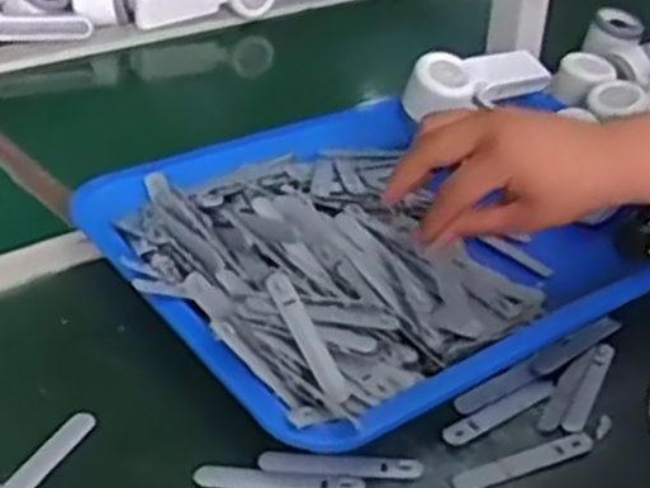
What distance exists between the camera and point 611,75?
1.012 metres

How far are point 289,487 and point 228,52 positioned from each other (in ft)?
2.456

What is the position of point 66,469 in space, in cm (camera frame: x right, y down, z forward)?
(-14.7, 12.9, 57.8)

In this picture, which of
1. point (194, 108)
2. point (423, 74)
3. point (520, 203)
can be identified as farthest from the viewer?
point (194, 108)

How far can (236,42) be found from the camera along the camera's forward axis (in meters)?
1.217

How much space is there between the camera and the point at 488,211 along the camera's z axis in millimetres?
668

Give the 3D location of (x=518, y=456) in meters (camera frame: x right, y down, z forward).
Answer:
(0.119, 0.131, 0.598)

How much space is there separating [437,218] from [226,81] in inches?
22.90

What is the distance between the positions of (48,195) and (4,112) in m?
0.299

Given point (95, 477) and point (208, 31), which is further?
point (208, 31)

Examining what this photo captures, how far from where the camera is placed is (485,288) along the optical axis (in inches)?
28.61

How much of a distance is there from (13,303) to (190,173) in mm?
176

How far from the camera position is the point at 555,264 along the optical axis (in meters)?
0.756

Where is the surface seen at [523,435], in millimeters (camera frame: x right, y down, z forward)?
(127, 122, 621)

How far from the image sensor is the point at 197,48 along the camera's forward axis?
1198mm

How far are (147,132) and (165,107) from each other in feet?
0.127

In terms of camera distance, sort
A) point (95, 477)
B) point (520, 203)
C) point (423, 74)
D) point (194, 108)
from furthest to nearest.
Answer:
point (194, 108) → point (423, 74) → point (520, 203) → point (95, 477)

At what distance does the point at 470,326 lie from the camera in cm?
67.8

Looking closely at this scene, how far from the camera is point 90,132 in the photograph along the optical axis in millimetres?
1131

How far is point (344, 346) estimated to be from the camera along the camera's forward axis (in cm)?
61.4

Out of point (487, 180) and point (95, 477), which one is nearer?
point (95, 477)

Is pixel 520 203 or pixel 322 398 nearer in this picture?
pixel 322 398

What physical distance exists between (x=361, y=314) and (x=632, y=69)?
1.803ft
